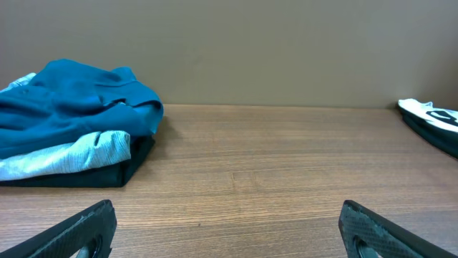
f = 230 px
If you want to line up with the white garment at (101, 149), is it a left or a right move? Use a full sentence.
The side of the gripper that the white garment at (101, 149) is on is the left.
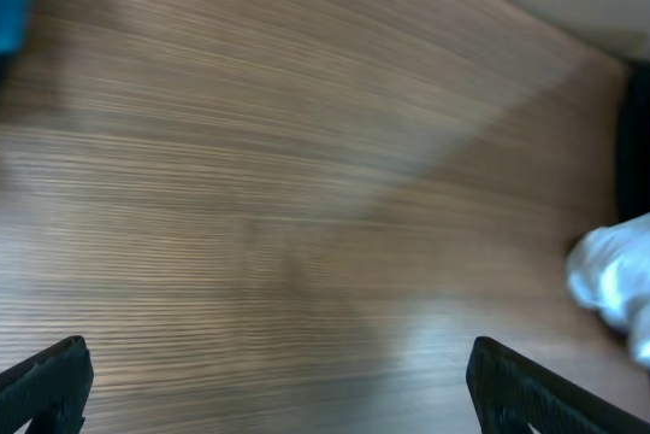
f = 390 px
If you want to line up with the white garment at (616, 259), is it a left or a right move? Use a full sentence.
The side of the gripper that the white garment at (616, 259) is on is the right.
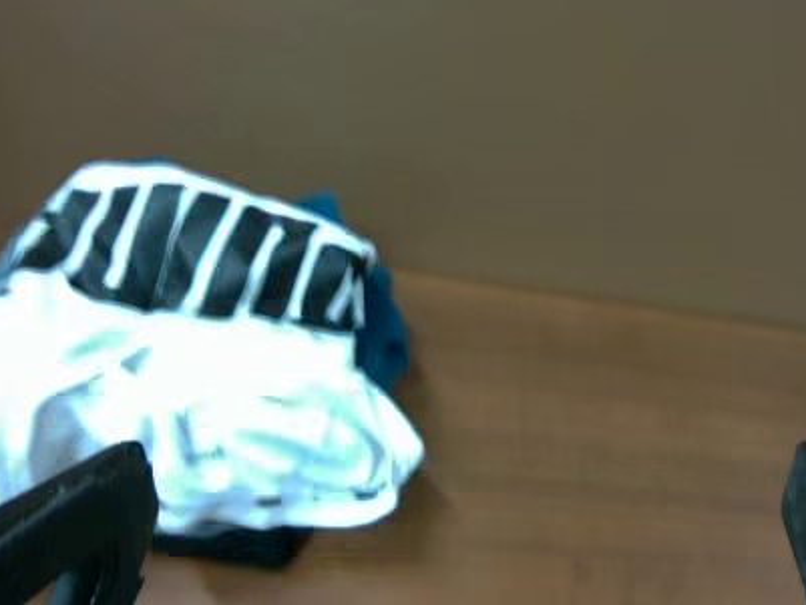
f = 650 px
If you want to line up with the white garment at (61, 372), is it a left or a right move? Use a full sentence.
The side of the gripper that the white garment at (61, 372) is on is the left.
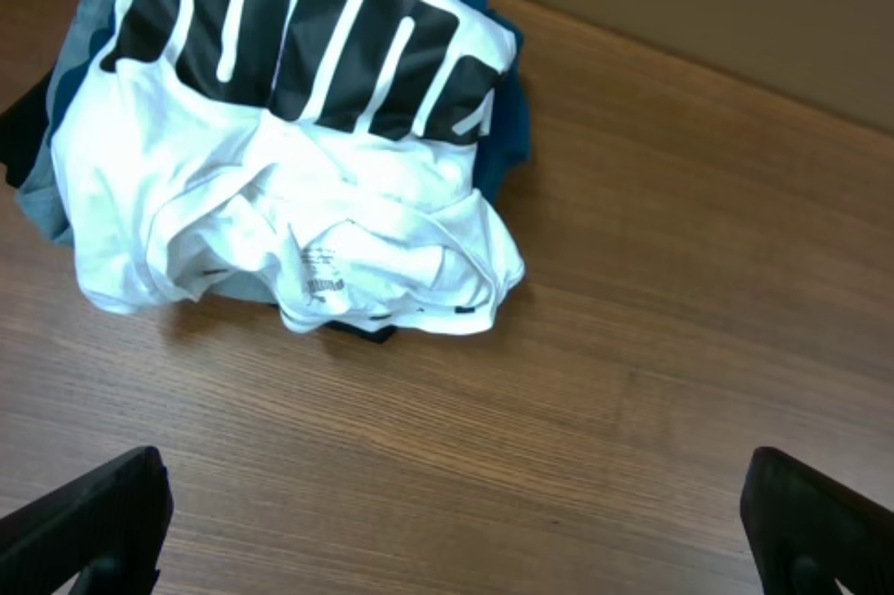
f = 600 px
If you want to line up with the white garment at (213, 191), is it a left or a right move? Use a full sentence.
The side of the gripper that the white garment at (213, 191) is on is the left.
